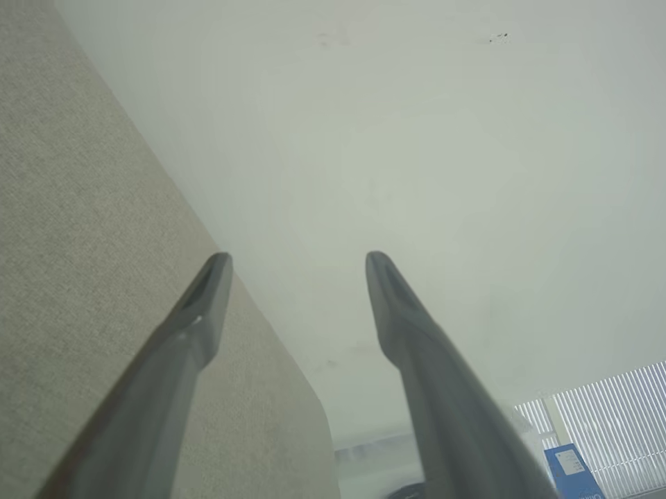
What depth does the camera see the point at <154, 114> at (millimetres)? 505 mm from the camera.
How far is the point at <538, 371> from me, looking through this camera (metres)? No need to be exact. The camera is 1.02 m from the point at <538, 371>.
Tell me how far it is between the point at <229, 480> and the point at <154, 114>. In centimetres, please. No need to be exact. Around 50 cm, point to point.
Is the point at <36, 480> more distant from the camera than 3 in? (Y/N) Y
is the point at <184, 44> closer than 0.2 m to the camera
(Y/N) N
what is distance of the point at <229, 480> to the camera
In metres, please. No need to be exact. I'd estimate 0.30 m.
